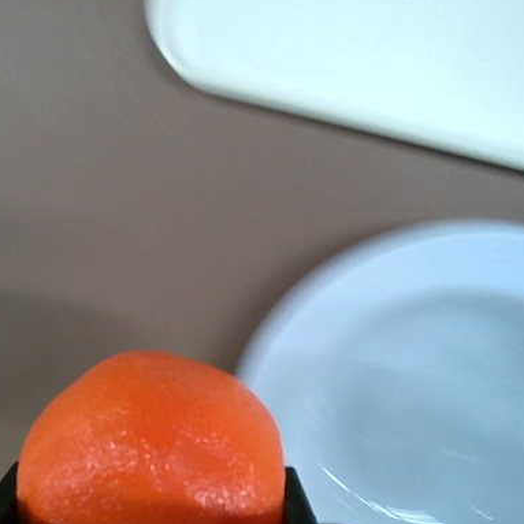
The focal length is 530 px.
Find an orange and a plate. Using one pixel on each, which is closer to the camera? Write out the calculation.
Orange: at (151, 474), depth ≈ 12.5 cm
Plate: at (437, 371), depth ≈ 27.0 cm
Comparison: 12.5 < 27.0
Answer: orange
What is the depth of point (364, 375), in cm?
27.0
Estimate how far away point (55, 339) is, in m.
0.292
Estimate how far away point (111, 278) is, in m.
0.282
